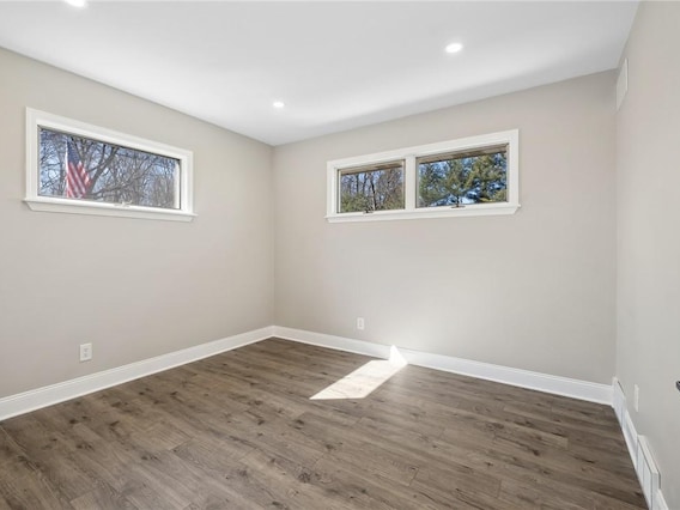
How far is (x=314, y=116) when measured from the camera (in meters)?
3.54

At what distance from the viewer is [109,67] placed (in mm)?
2474

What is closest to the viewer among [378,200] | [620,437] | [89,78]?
[620,437]

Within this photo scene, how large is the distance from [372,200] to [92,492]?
3336 millimetres

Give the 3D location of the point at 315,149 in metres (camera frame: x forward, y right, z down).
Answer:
(4.17, -0.33, -1.36)

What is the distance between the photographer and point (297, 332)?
14.1 feet

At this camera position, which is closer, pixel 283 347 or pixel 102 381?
pixel 102 381

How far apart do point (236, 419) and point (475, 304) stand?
91.1 inches

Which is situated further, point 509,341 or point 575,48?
point 509,341

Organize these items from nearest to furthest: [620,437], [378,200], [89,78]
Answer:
[620,437] < [89,78] < [378,200]

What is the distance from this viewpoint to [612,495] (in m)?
1.67

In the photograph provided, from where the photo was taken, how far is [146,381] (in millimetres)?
2887

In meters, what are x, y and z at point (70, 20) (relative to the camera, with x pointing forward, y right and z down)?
(1.96, -1.70, -1.47)

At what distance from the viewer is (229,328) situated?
153 inches

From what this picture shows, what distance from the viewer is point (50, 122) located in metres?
2.42

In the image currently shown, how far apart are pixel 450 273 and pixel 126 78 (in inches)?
133

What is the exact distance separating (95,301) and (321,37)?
8.99ft

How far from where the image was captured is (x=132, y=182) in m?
3.03

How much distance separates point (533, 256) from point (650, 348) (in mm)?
1314

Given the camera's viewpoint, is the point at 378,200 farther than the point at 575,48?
Yes

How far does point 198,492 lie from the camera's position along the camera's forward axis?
1.58 meters

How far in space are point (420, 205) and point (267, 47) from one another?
2.08m

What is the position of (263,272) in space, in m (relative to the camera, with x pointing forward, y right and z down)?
(4.40, -1.04, 0.24)
